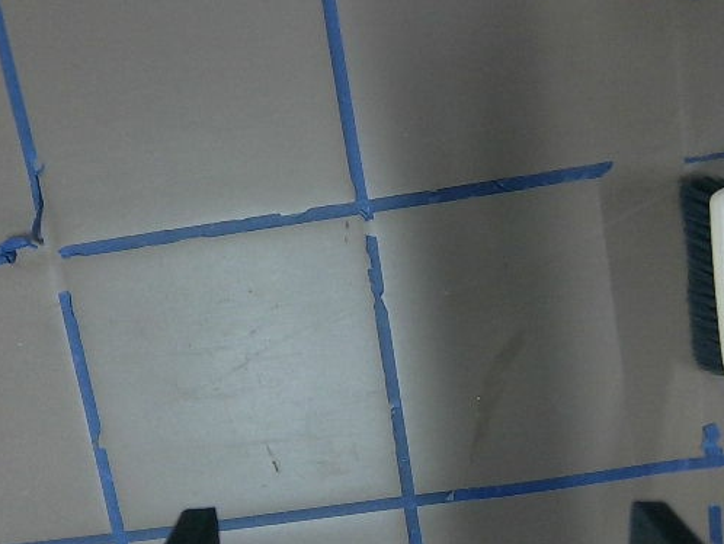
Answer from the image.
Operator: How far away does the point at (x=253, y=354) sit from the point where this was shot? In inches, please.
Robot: 20.7 inches
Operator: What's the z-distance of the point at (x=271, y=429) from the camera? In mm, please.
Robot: 535 millimetres
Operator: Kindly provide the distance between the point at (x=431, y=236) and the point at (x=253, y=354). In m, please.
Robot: 0.165 metres
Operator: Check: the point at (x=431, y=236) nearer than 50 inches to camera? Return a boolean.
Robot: true
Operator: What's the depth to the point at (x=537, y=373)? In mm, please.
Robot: 522 millimetres
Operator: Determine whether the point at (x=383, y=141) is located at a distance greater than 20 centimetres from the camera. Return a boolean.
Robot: true
